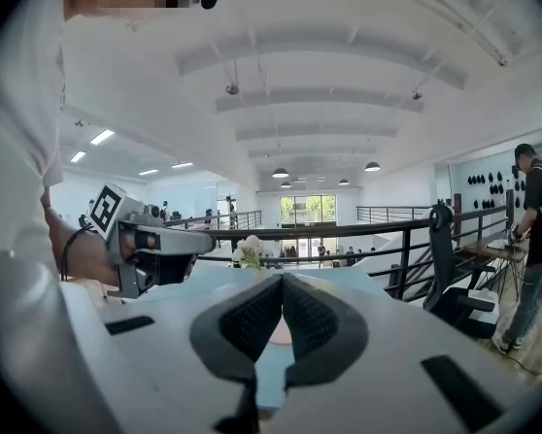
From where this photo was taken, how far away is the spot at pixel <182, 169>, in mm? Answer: Depth: 5279 mm.
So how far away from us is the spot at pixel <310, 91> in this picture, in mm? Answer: The depth is 2623 mm.
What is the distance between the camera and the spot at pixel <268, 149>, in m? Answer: Depth: 5.333 m.
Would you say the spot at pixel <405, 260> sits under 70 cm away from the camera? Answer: No
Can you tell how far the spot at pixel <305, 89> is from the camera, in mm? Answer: Maybe 2563 mm.
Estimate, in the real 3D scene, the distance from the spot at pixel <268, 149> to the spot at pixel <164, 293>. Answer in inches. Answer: Approximately 220.6 in.
